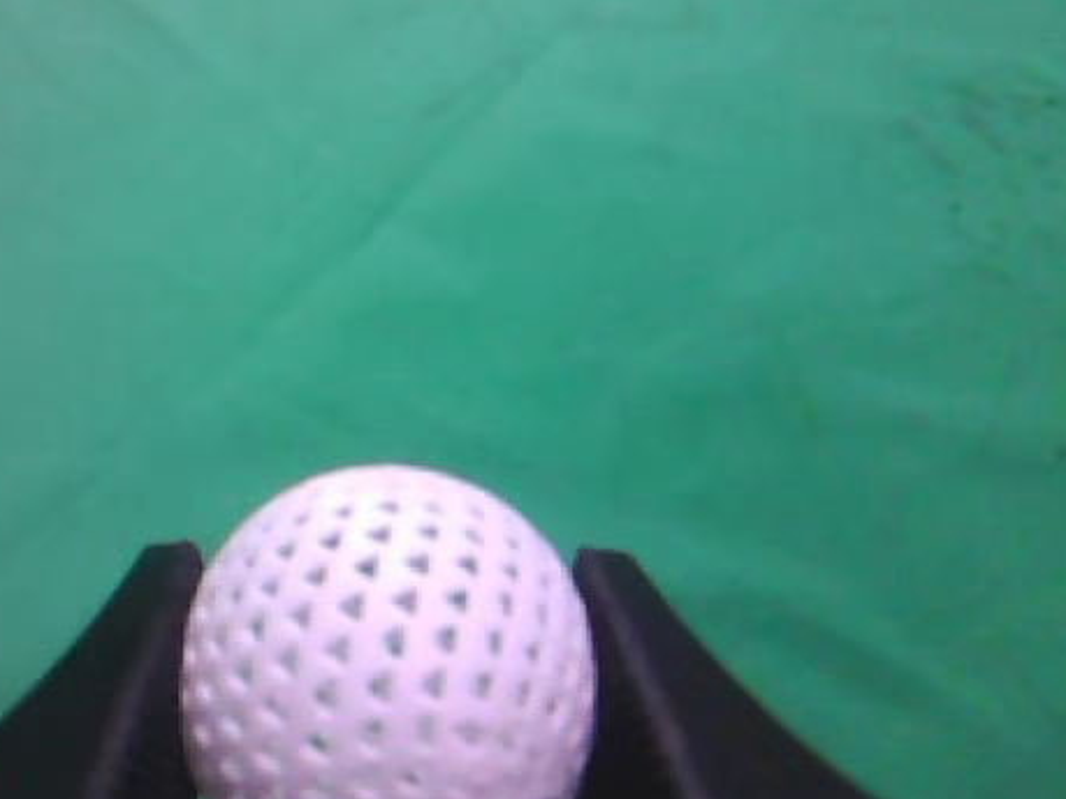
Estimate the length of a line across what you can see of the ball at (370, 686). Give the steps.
Real span ~ 3.5 cm
Edge pixels: (181, 686), (594, 686)
Apparent span = 594 - 181 = 413 px
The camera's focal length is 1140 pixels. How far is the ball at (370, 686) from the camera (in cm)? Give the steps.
Depth = focal length * real span / apparent span = 1140 * 3.5 / 413 = 9.7 cm
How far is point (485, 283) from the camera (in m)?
0.282
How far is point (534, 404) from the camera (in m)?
0.276
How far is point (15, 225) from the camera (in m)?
0.280
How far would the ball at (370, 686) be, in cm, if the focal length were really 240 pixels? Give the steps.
Depth = focal length * real span / apparent span = 240 * 3.5 / 413 = 2.0 cm
